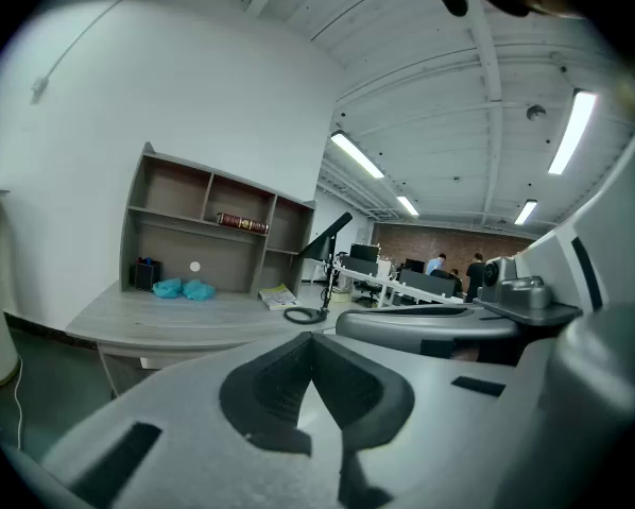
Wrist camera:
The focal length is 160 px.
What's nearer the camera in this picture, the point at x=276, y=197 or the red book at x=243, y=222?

Should be the red book at x=243, y=222.

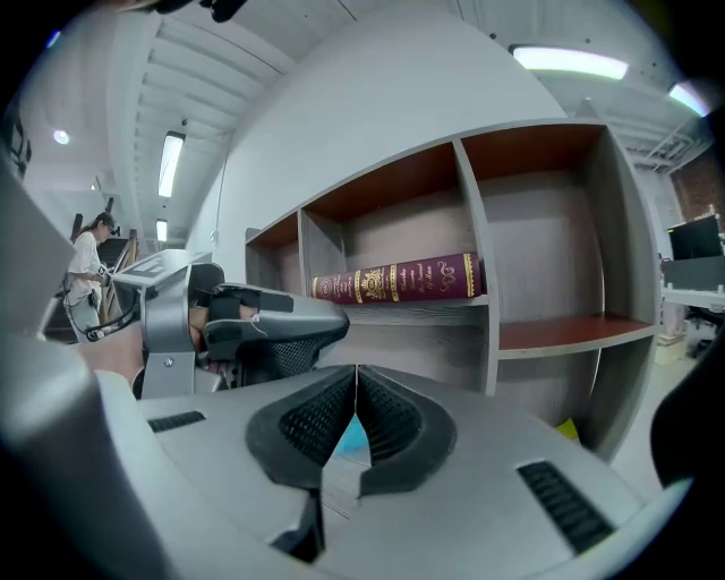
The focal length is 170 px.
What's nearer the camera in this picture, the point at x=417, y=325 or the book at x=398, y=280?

Should be the book at x=398, y=280.

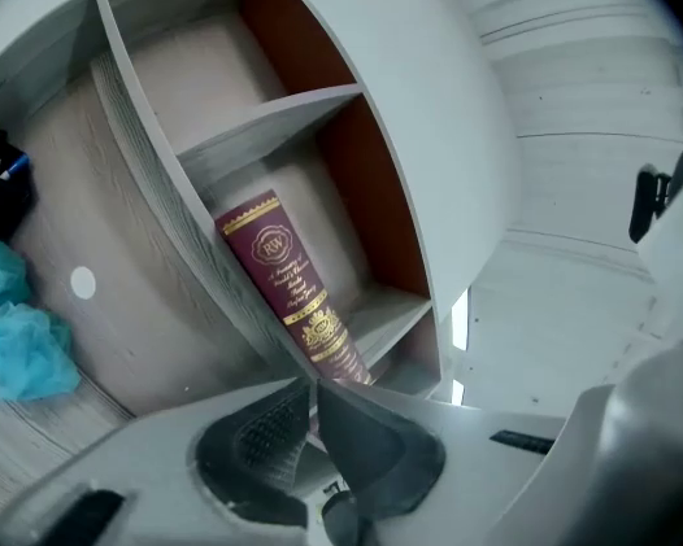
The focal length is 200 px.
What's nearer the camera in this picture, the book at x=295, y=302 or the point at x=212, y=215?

Should be the book at x=295, y=302.

